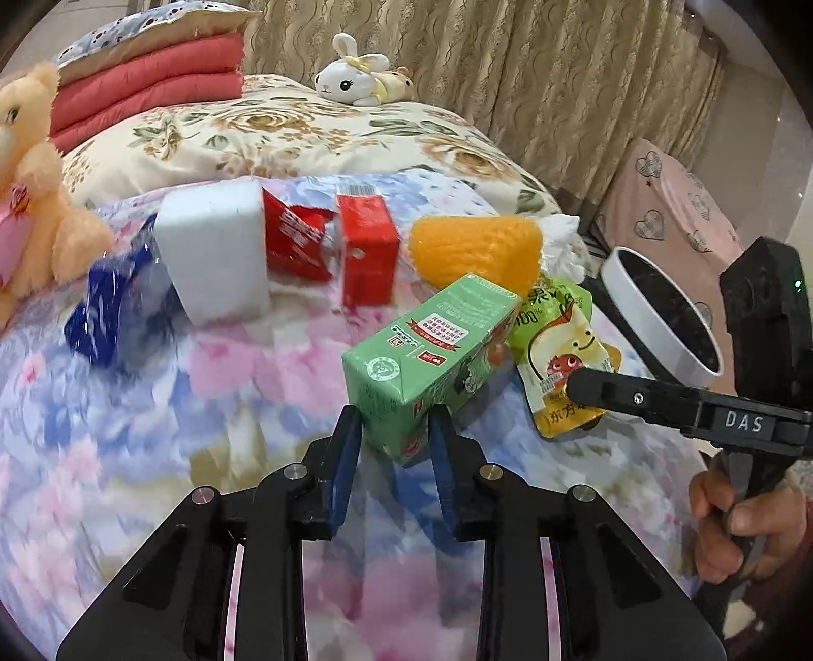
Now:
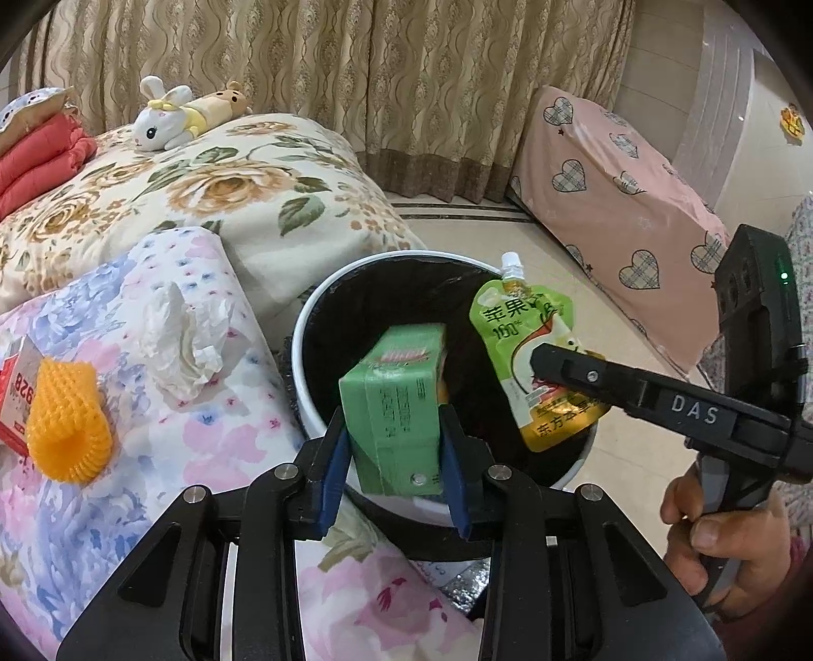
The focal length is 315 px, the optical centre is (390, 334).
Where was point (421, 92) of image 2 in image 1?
[539, 121]
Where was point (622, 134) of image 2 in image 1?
[698, 195]
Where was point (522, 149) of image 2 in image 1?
[611, 191]
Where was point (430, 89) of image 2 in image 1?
[546, 119]
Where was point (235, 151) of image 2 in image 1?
[454, 132]
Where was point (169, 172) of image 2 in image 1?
[397, 125]
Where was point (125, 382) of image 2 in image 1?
hidden
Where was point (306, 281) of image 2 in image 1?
hidden
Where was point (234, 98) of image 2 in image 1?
[407, 82]
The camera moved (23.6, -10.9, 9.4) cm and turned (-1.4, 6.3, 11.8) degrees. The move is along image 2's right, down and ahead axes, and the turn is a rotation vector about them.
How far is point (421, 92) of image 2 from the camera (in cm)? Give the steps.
In image 1: (539, 121)
Lens distortion: too large to triangulate
Estimated depth ≈ 112.8 cm
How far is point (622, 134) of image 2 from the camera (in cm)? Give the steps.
In image 1: (698, 195)
Lens distortion: too large to triangulate
Estimated depth ≈ 104.2 cm
